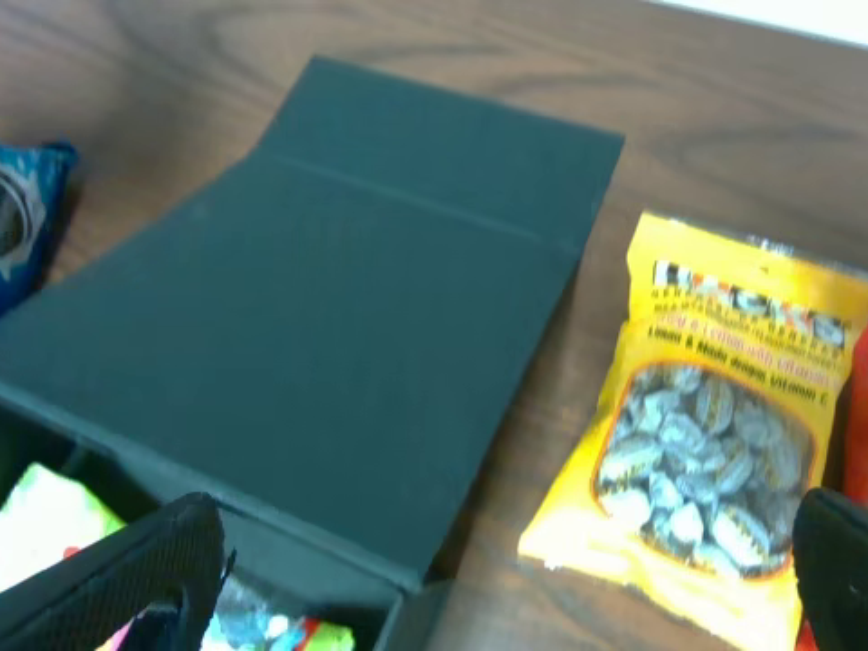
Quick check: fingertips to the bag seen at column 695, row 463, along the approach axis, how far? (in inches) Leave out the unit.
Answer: 4.7
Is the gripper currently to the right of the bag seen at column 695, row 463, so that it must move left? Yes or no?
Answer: no
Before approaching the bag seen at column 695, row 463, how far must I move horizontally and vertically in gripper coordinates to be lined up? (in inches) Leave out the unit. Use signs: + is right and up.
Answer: 3.1, -3.1
